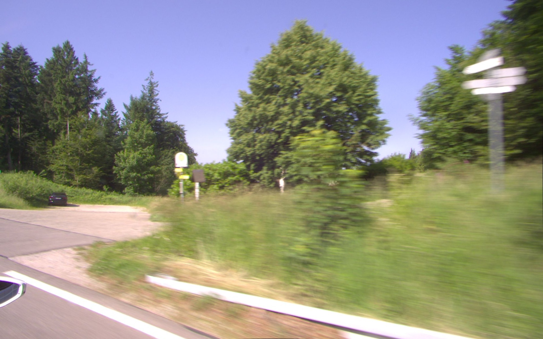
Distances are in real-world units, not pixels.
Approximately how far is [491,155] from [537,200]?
894cm

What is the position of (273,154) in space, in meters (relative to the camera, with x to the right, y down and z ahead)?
(0.11, -1.33, 19.40)

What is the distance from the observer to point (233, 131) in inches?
762

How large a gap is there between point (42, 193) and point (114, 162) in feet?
72.0

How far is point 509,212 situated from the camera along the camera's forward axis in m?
4.06

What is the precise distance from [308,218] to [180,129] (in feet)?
231

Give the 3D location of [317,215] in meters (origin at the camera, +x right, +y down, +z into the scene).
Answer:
(0.72, 0.63, 4.44)

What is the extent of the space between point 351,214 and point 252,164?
43.0 ft

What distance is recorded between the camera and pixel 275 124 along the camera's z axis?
15715 mm

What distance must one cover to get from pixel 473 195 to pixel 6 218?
591 inches

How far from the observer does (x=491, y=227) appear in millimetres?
3874

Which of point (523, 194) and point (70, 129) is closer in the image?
point (523, 194)

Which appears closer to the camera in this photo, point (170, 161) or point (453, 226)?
point (453, 226)

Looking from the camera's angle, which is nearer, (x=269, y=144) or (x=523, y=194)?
(x=523, y=194)

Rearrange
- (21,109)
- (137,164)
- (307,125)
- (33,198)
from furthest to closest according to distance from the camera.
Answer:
(21,109)
(137,164)
(33,198)
(307,125)

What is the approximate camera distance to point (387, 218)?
15.8ft

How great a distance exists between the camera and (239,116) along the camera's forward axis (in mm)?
18878

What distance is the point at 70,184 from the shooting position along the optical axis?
46067 millimetres

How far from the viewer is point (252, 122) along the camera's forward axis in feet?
56.9

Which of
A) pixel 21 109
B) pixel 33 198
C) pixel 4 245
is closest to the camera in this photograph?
pixel 4 245

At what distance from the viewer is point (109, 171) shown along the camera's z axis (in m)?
53.0

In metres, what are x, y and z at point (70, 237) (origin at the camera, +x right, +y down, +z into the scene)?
(-5.25, 1.57, 7.23)

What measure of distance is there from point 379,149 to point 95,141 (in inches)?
1798
